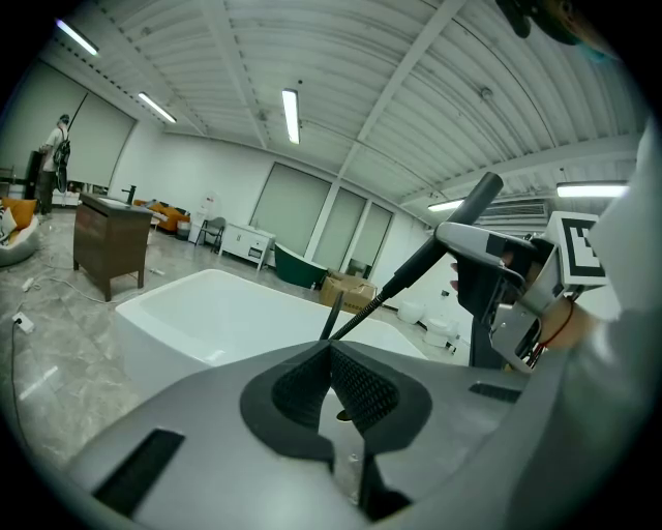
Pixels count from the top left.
Input: Work out how far pixel (263, 320) is from the camera's viewpoint.
Output: 0.98 m.
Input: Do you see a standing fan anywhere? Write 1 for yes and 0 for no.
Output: 0
